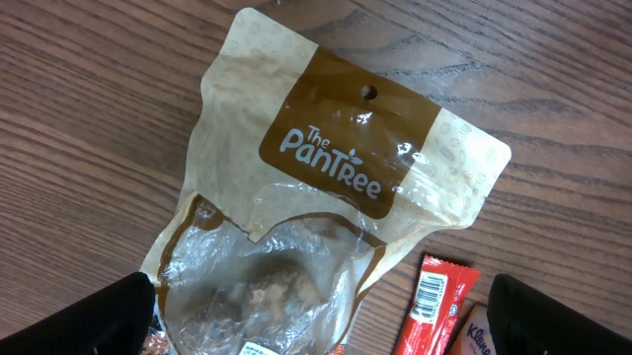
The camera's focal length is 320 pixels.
**Question:** Does a rightward nudge carry the printed barcode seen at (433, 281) away from the centre or toward the centre of the image?
**Answer:** Away from the centre.

**Question:** If this photo were flipped horizontally, which side would the printed barcode be on, left or right?
**Answer:** Left.

